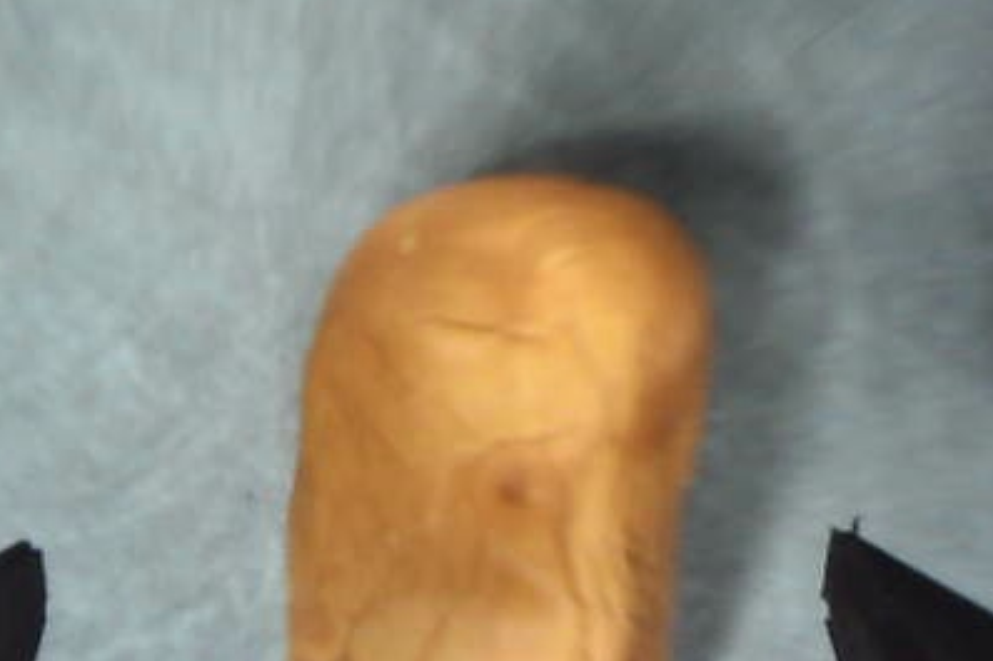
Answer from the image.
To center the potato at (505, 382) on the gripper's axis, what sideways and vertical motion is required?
right: 7 mm, up: 21 mm

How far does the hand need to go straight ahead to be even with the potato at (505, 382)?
6 mm

